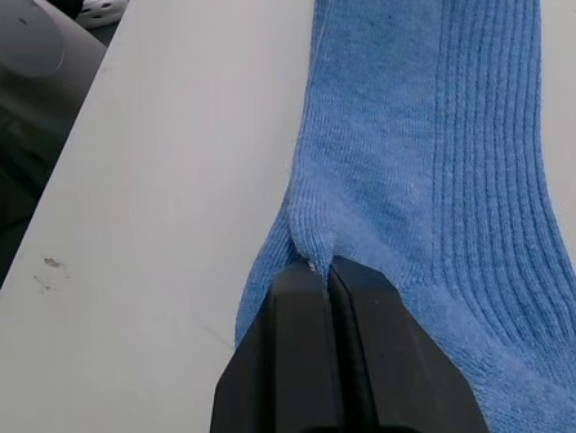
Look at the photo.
| the surface at (526, 231) z-depth | 12.7 cm |
| the surface at (4, 108) z-depth | 29.8 cm |
| the surface at (333, 260) z-depth | 9.8 cm |
| the surface at (490, 173) z-depth | 13.4 cm |
| the surface at (527, 373) z-depth | 10.8 cm |
